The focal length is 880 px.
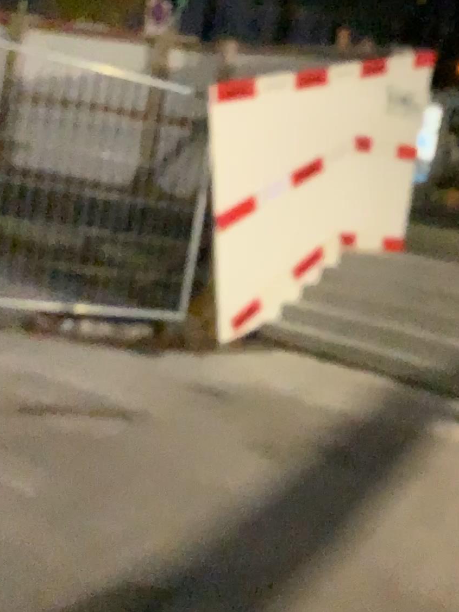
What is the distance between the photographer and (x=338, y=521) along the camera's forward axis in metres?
3.73

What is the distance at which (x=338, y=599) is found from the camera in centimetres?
304

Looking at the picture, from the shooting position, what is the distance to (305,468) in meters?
4.37

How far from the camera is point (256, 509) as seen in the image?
12.1ft

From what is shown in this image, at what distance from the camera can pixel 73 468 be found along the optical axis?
3922 millimetres

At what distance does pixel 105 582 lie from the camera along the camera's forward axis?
9.62 feet

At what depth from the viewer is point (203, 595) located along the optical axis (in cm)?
294

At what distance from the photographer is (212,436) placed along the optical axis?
466 cm
